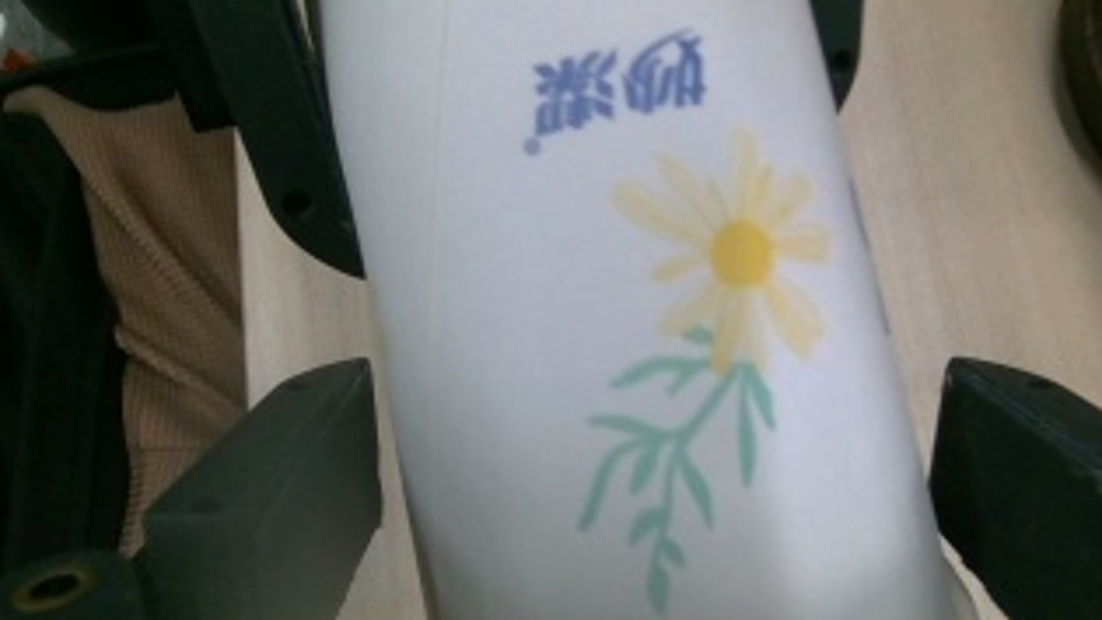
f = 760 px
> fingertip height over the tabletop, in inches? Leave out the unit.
1.8
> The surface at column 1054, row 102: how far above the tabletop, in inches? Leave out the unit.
0.0
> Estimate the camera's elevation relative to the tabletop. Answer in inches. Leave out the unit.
6.2
